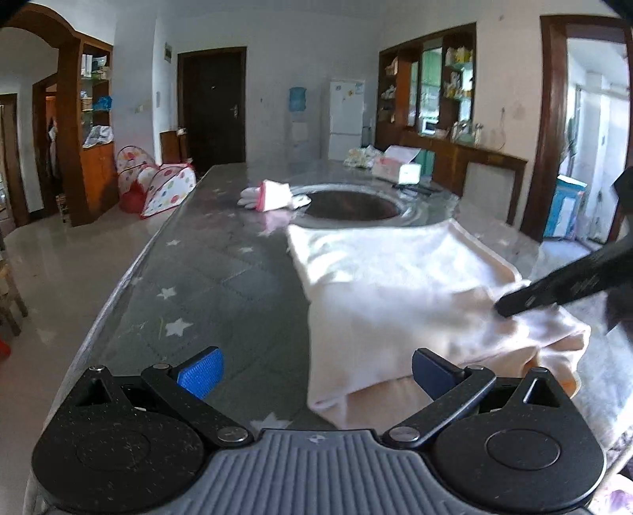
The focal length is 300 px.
<question>how far the spot at pixel [147, 204] from the spot at pixel [91, 180]
Use feet. Just the number.</question>
<answer>2.9</answer>
<question>how far the table seen at [222, 277] from the spot at pixel [314, 260]
Use feet. Just the number.</question>
<answer>0.3</answer>
<question>how far the spot at pixel [101, 107] from the spot at pixel [141, 151]
Use feet. Just the number.</question>
<answer>2.8</answer>
<question>how far the spot at pixel [221, 342] from the spot at pixel [529, 185]
Use feet. Just the number.</question>
<answer>7.9</answer>
<question>Is the separation between the table seen at [222, 277] and the camera under 2 ft?</question>
<answer>Yes.</answer>
